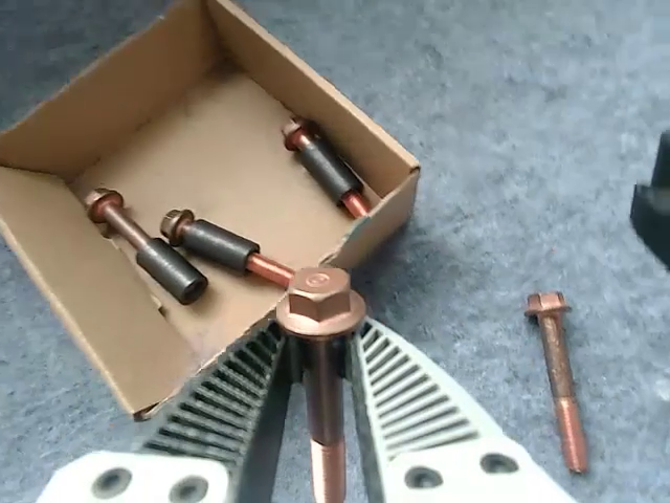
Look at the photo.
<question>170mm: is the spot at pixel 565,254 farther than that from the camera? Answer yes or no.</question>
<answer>yes</answer>
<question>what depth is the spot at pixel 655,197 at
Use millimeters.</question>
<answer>About 150mm from the camera.</answer>
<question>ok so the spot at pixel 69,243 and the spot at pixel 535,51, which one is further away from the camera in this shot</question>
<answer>The spot at pixel 535,51 is more distant.</answer>
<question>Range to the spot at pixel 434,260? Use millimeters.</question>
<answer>It's 237mm away.</answer>
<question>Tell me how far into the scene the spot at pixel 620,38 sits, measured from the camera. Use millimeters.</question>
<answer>Approximately 267mm.</answer>
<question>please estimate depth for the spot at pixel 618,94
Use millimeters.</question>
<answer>Looks like 256mm.</answer>
